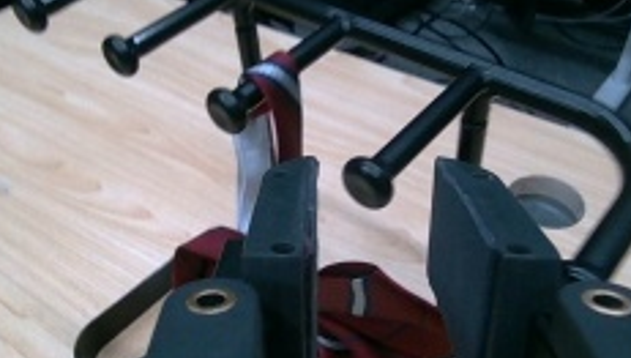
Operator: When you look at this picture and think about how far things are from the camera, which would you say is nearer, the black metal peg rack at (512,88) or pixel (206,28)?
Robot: The black metal peg rack at (512,88), it seems.
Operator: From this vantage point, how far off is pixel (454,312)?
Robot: About 3.7 inches.
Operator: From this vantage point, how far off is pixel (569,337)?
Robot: 2.6 inches.
